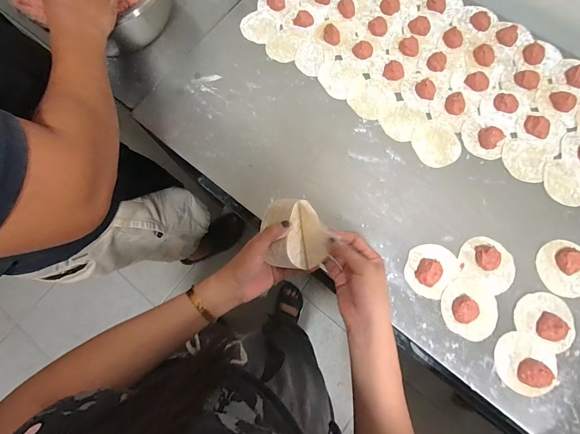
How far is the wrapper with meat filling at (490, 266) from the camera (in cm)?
49.8
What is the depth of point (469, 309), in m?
0.470
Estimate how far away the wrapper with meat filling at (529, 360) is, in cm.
46.2
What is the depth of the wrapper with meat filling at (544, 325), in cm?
47.7
